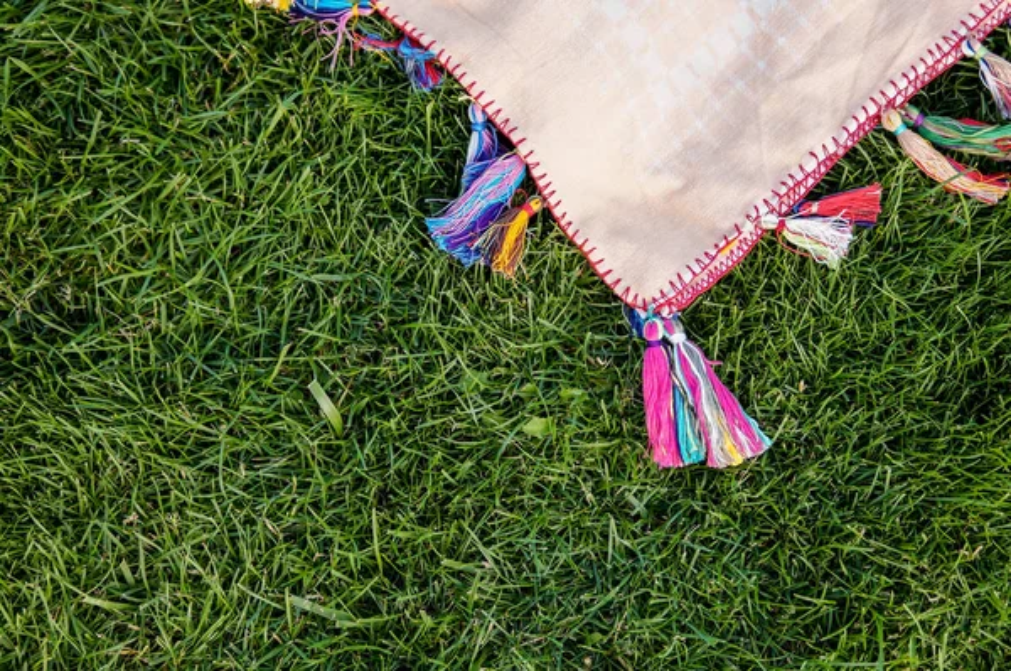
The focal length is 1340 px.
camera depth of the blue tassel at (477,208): 69.7 cm
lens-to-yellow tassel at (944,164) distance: 71.3 cm
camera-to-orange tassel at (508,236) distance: 69.9 cm
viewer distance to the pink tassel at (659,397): 69.3 cm
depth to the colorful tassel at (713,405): 69.5 cm
